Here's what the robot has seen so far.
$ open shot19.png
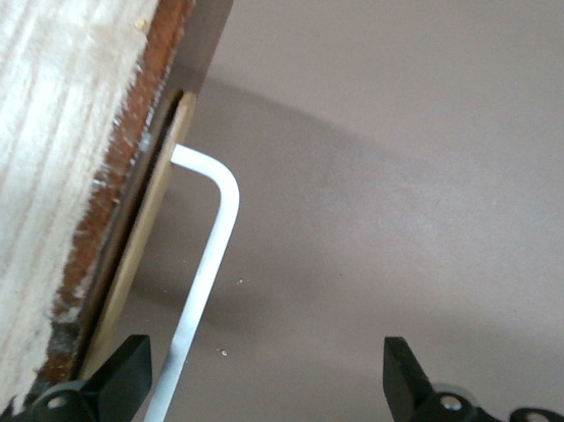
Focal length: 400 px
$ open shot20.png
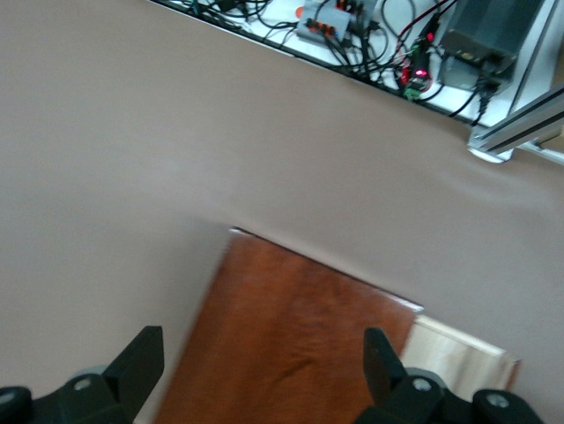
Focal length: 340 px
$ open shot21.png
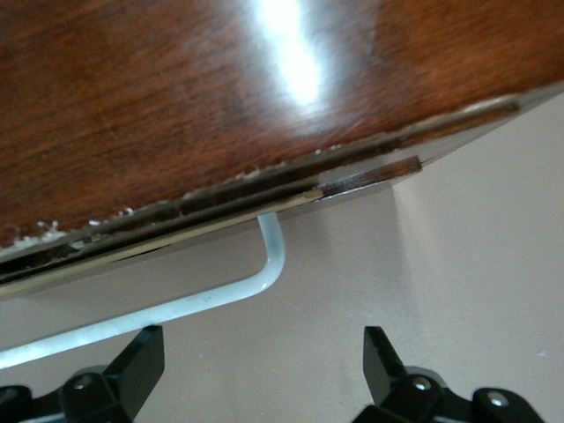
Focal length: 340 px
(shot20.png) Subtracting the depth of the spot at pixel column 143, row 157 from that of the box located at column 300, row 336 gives -25.5 cm.
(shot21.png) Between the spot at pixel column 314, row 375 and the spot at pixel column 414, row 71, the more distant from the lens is the spot at pixel column 314, row 375.
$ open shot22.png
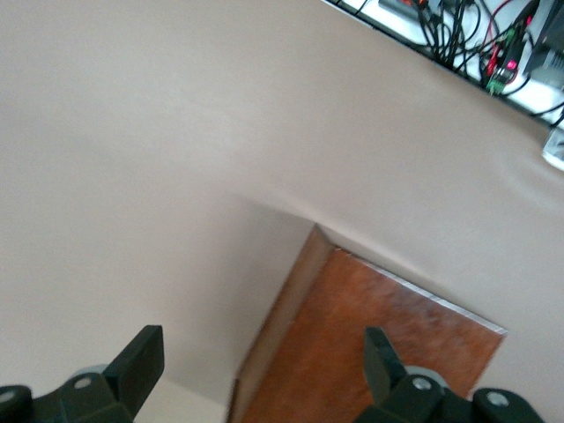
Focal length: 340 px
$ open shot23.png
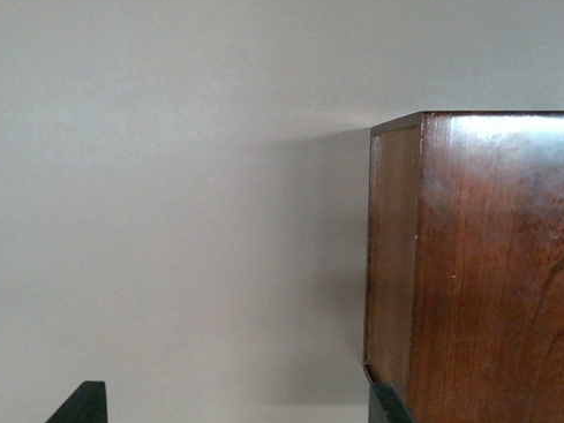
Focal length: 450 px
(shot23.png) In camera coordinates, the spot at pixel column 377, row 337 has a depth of 57.2 cm.
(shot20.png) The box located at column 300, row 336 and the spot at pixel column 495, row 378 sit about 27.5 cm from each other.
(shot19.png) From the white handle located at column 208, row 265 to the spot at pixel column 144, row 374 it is 4.6 cm.
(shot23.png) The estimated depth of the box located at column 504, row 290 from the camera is 42.5 cm.
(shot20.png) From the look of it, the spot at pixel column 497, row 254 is 62.5 cm from the camera.
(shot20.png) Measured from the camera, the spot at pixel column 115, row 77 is 70.1 cm away.
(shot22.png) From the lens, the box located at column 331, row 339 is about 43.6 cm away.
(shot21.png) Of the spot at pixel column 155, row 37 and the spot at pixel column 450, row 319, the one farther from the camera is the spot at pixel column 450, row 319.
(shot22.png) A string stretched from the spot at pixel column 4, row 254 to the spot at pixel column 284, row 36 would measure 65.8 cm.
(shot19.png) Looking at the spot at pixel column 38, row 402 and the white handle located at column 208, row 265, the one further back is the white handle located at column 208, row 265.
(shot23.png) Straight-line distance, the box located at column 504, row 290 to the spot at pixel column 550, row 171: 11.7 cm.
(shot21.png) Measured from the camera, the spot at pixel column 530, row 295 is 27.8 cm away.
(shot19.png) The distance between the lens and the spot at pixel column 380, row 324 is 30.6 cm.
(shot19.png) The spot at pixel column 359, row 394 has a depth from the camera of 30.5 cm.
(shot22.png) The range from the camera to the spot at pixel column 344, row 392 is 44.3 cm.
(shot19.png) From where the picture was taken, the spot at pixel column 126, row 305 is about 29.3 cm away.
